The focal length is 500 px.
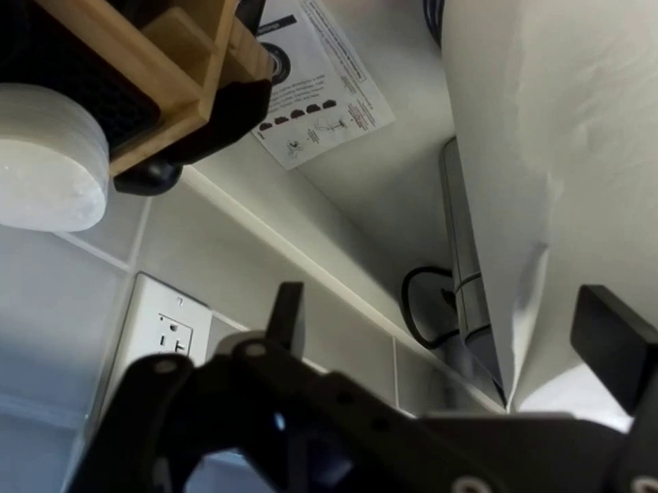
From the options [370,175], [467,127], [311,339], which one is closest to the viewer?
[467,127]

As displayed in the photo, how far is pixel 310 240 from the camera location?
0.548m

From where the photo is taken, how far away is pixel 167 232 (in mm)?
391

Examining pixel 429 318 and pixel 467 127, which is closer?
pixel 467 127

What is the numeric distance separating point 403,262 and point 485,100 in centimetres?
46.6

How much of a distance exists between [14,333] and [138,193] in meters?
0.107

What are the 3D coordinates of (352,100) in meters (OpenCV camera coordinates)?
(0.022, -0.137, 0.474)

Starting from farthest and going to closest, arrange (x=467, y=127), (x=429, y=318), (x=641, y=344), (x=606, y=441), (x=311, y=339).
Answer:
(x=429, y=318), (x=311, y=339), (x=467, y=127), (x=641, y=344), (x=606, y=441)

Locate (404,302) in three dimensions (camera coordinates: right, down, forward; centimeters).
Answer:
(10.6, 7.8, 69.6)

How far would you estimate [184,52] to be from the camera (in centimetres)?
26.2

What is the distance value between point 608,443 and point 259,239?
420 millimetres

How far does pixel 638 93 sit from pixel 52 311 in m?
0.323

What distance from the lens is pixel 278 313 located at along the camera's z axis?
5.31 inches

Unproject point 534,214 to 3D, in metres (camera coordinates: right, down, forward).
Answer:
(0.087, -0.013, 0.209)

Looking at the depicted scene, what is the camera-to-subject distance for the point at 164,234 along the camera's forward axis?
0.388 m

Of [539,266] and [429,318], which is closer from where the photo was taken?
[539,266]

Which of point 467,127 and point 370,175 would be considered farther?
point 370,175

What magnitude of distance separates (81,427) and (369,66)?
1.163 ft

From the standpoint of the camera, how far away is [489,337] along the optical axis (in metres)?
0.411

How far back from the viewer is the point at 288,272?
1.685 ft

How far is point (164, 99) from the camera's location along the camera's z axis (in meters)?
0.246

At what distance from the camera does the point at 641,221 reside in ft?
0.591

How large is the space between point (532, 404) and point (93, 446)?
162 millimetres
